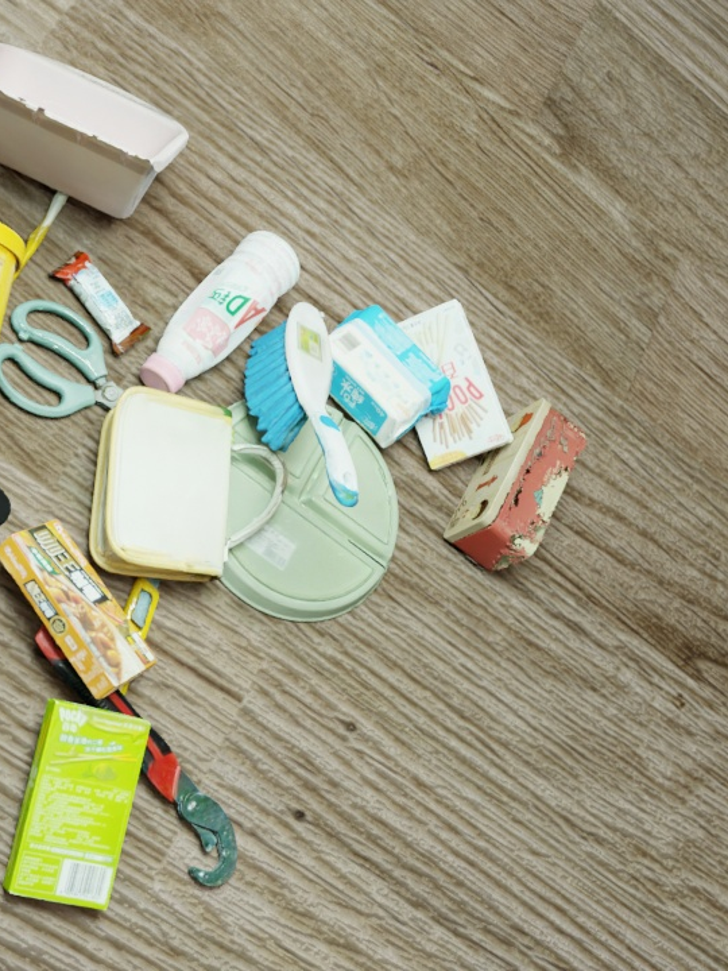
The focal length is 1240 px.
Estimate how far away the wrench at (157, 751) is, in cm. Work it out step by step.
Edge pixels: (44, 631), (218, 887)
Real span parallel to the image plane ≈ 26.4 cm
Apparent span = √((218 - 44)² + (887 - 631)²) = 310 px
Distance from the camera = focal length × real span / apparent span = 1240 × 26.4 / 310 = 105.6 cm
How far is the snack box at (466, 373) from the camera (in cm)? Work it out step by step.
Edge pixels: (417, 314), (474, 456)
Real span parallel to the image plane ≈ 15.7 cm
Apparent span = √((474 - 417)² + (456 - 314)²) = 153 px
Distance from the camera = focal length × real span / apparent span = 1240 × 15.7 / 153 = 127.2 cm
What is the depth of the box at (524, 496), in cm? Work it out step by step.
Edge pixels: (555, 409), (478, 565)
Real span parallel to the image plane ≈ 17.8 cm
Apparent span = √((555 - 478)² + (565 - 409)²) = 174 px
Distance from the camera = focal length × real span / apparent span = 1240 × 17.8 / 174 = 126.9 cm
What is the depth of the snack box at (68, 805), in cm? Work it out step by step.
Edge pixels: (100, 708), (54, 902)
Real span parallel to the image plane ≈ 16.2 cm
Apparent span = √((100 - 54)² + (902 - 708)²) = 199 px
Distance from the camera = focal length × real span / apparent span = 1240 × 16.2 / 199 = 100.9 cm
